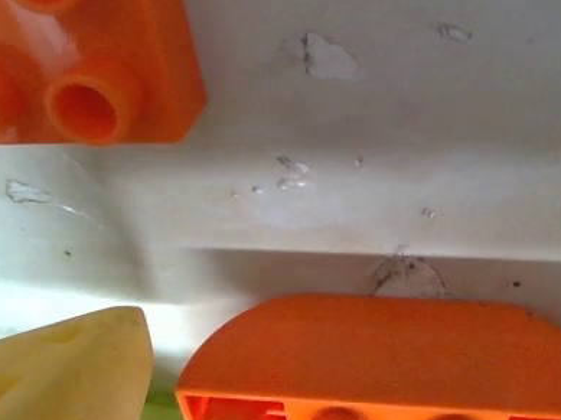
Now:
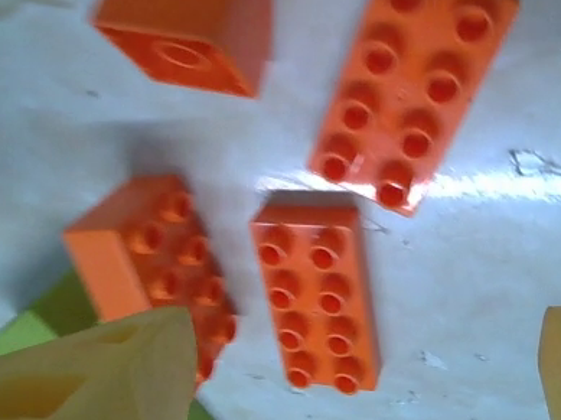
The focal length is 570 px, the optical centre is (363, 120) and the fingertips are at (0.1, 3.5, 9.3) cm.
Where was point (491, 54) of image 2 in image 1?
out of view
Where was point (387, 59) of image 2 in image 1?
out of view
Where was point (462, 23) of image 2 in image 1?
out of view
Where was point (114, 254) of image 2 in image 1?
out of view
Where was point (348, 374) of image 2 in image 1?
[95, 78]
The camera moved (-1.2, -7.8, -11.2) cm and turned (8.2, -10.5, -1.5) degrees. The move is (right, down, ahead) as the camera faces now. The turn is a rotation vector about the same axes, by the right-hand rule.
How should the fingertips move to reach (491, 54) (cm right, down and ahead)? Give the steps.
Match in image 1: out of view, so can't triangulate
Depth ≈ 12.9 cm
Right of the camera = (x − centre x) × depth / focal length = (491 − 363) × 12.9 / 570 = 2.9 cm
Down from the camera = (y − centre y) × depth / focal length = (54 − 120) × 12.9 / 570 = -1.5 cm
From the fingertips = (right, down, depth) − fingertips = (2.9, -1.5, 12.9) − (0.1, 3.5, 9.3) = (2.8, -5.0, 3.6) cm
Would closing now pinch that exact spot? no
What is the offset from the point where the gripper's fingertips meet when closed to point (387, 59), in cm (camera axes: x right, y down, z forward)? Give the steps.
Match in image 1: out of view, so can't triangulate
Depth ≈ 13.5 cm
Right of the camera = (x − centre x) × depth / focal length = (387 − 363) × 13.5 / 570 = 0.6 cm
Down from the camera = (y − centre y) × depth / focal length = (59 − 120) × 13.5 / 570 = -1.4 cm
From the fingertips = (right, down, depth) − fingertips = (0.6, -1.4, 13.5) − (0.1, 3.5, 9.3) = (0.5, -4.9, 4.2) cm
Would closing now pinch that exact spot? no
